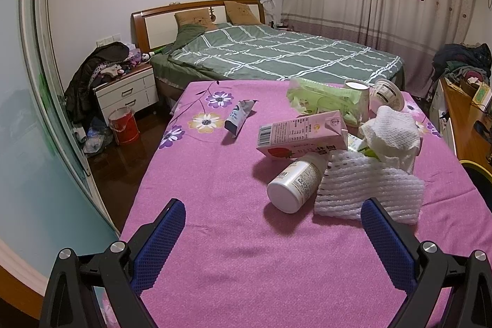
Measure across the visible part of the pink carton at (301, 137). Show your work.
Real span ≈ 12.7 cm
Edge pixels: (257, 146), (347, 129)
Span in the image = √((347 − 257)² + (146 − 129)²) = 92 px
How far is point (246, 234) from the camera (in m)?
0.235
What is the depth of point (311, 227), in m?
0.245
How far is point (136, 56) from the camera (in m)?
1.620
